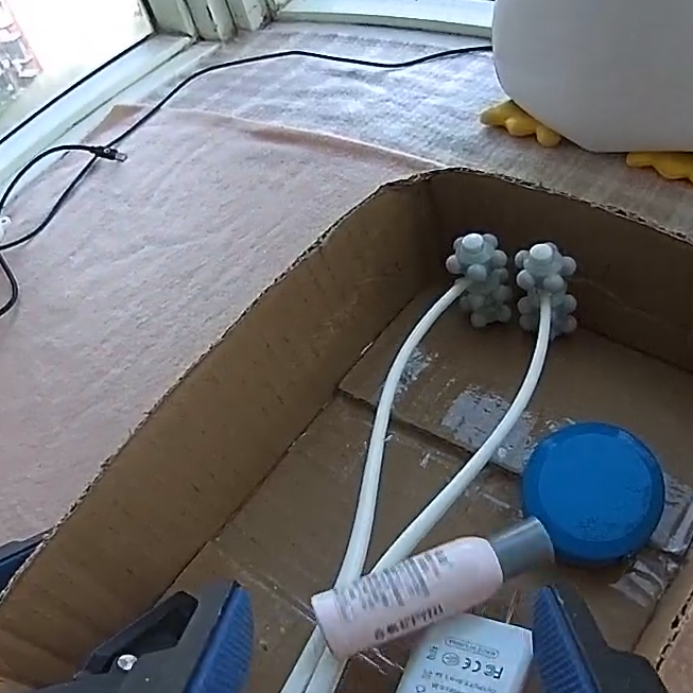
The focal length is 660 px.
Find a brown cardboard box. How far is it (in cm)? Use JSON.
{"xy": [237, 482], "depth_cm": 25.2}
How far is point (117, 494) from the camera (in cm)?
20.9
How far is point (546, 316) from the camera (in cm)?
23.3
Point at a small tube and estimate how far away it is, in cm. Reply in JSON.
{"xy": [443, 582], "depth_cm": 18.8}
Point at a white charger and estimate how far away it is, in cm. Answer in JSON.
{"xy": [461, 688], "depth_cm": 17.6}
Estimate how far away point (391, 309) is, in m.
0.287
